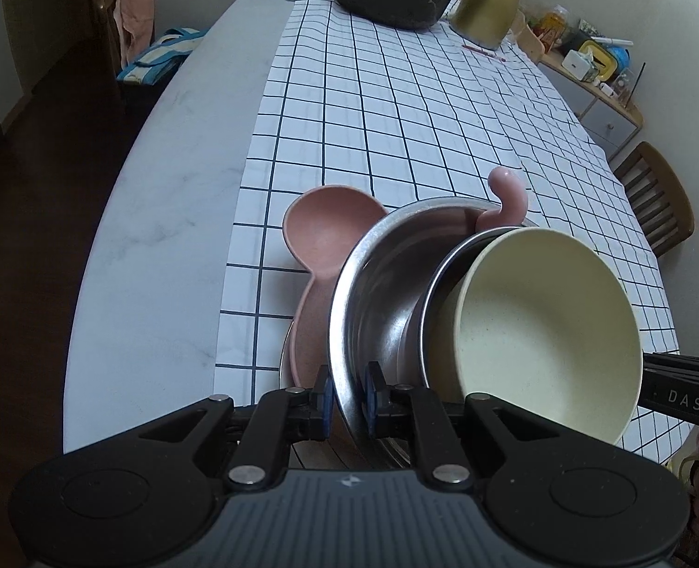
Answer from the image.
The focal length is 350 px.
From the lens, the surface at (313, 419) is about 10 centimeters away.
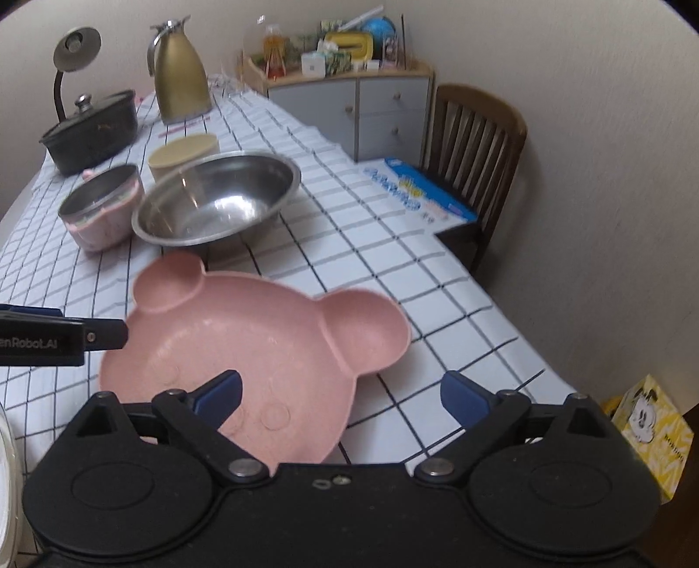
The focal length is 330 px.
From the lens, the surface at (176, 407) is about 8 centimeters away.
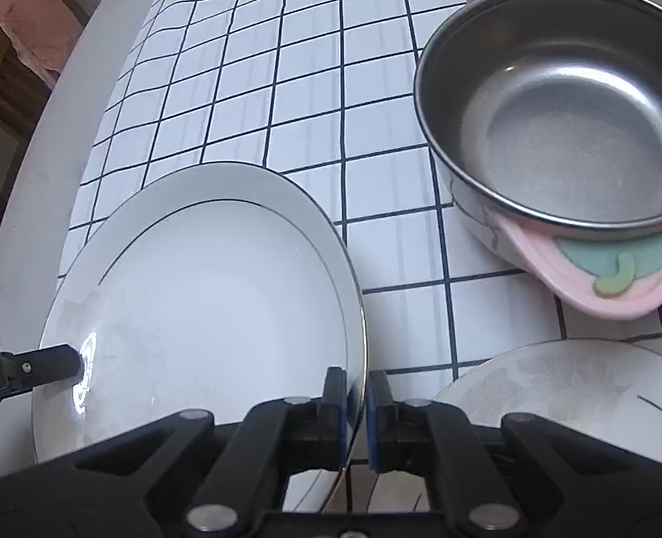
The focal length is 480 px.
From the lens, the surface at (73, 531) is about 5 centimeters away.
